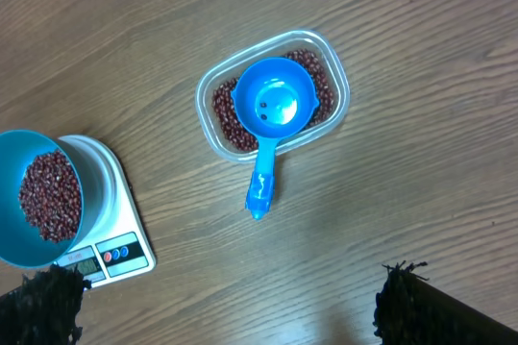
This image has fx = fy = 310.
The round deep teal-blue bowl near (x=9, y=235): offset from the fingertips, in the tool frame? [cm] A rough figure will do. left by 30 cm / down by 18 cm / forward by 26 cm
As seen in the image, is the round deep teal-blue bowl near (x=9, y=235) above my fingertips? yes
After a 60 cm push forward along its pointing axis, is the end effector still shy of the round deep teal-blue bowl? no
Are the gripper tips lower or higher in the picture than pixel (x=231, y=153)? lower
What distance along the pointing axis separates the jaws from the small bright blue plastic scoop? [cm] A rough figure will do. approx. 30 cm
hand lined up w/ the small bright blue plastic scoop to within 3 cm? no
